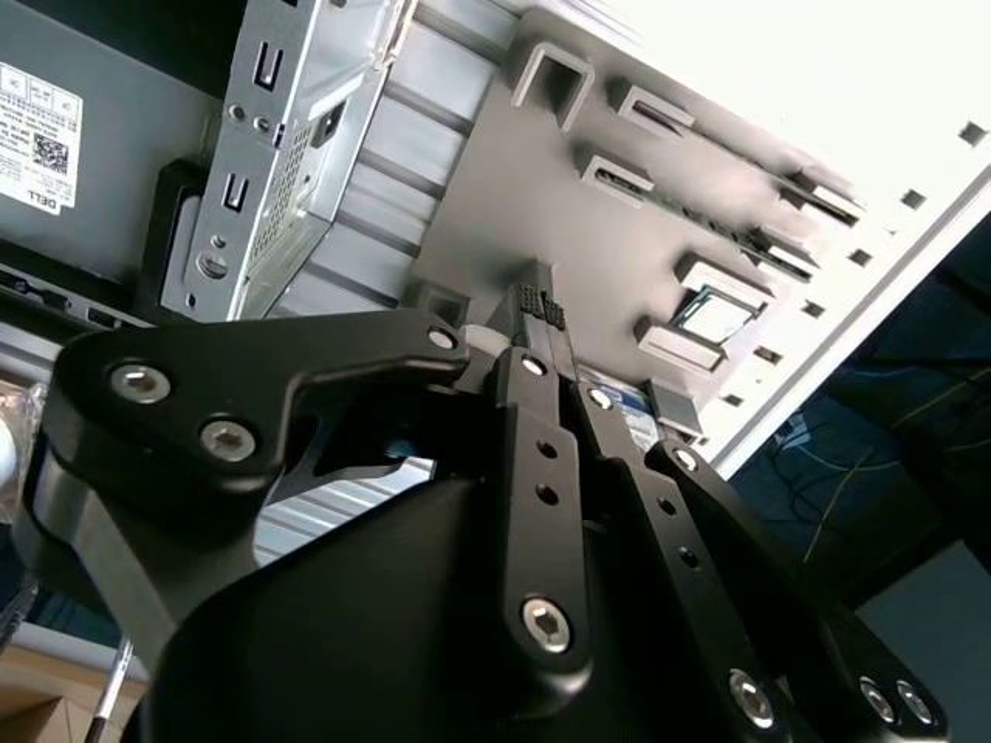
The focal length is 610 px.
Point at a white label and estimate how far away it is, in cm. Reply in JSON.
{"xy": [39, 115], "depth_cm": 18.3}
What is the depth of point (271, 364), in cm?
8.6
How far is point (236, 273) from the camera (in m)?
0.19
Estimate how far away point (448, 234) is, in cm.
35.9
